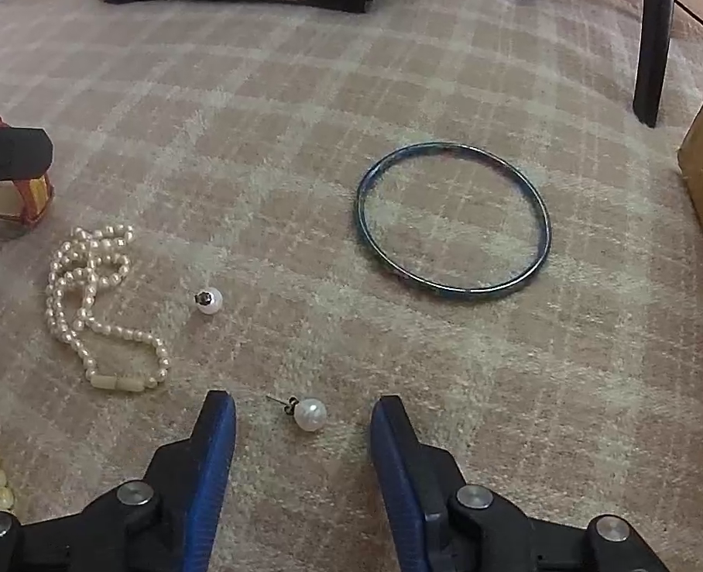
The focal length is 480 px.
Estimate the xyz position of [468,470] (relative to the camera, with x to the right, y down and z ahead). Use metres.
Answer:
(0.032, 0.049, 0.119)

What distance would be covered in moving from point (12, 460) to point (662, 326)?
221mm

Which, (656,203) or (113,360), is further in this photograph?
(656,203)

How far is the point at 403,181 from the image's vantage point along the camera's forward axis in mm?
173

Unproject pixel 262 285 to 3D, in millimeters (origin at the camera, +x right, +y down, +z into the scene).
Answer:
(-29, 0, 151)

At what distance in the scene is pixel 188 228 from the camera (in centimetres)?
16.5

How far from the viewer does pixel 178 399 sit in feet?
0.43

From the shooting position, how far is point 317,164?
17.8 centimetres

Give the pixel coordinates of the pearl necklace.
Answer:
(89, 291)

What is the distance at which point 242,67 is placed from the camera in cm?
21.8

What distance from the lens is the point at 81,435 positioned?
12.5 cm

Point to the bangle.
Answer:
(454, 216)

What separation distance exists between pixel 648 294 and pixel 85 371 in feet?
0.63

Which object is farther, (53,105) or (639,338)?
(53,105)

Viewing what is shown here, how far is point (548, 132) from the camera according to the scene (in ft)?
0.61

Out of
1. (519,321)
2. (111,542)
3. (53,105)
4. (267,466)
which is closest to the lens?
(111,542)

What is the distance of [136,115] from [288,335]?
0.14 m

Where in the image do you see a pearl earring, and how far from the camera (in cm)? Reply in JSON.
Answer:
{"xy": [309, 412], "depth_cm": 12.5}

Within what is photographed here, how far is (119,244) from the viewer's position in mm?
160

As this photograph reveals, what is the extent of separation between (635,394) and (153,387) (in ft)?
0.48
